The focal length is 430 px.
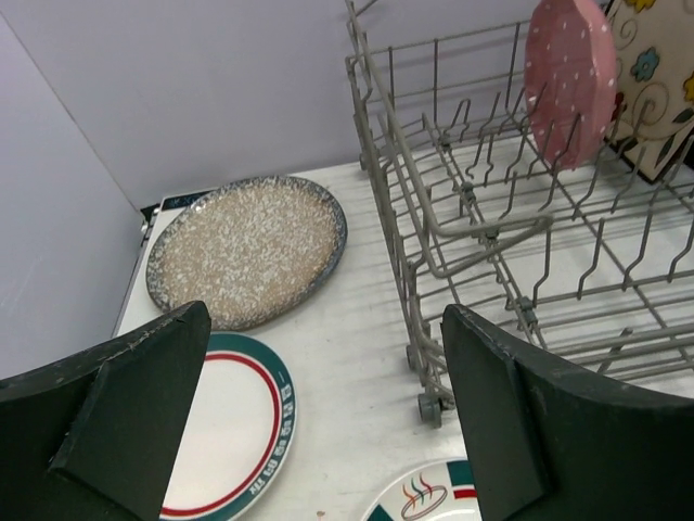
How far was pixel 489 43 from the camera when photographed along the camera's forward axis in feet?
1.86

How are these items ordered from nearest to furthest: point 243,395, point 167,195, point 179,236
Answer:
1. point 243,395
2. point 179,236
3. point 167,195

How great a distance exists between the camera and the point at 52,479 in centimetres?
7.2

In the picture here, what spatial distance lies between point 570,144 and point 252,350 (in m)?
0.42

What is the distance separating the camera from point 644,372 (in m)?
0.39

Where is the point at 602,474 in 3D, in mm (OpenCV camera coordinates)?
(38, 30, 60)

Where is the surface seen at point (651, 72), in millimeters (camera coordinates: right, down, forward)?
(356, -219, 479)

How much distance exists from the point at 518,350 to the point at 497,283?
0.40 meters

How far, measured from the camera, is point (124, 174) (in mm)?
662

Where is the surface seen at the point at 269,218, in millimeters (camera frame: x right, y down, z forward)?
(-99, -66, 609)

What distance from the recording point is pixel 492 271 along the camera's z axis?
1.562ft

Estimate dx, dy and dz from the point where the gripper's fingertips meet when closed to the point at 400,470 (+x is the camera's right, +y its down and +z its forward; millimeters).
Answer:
(59, 162, 218)

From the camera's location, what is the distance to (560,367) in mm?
88

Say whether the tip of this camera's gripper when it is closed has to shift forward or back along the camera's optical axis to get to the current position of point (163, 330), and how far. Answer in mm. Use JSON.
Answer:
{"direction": "back", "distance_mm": 35}

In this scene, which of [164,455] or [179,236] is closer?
[164,455]

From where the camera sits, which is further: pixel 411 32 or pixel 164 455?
pixel 411 32

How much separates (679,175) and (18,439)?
66.3 cm

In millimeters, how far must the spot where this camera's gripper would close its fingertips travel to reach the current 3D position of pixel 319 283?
353

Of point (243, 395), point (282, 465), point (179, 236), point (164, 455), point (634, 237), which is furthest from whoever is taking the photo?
point (179, 236)

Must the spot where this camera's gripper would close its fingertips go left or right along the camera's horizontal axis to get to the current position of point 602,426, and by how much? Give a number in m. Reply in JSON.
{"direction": "right", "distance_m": 0.042}

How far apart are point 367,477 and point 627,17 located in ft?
1.95

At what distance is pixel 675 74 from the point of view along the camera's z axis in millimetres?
452

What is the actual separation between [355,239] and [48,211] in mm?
373

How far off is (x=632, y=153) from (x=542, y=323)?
25.2cm

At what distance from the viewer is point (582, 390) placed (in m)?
0.07

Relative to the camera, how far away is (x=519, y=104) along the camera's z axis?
2.085 feet
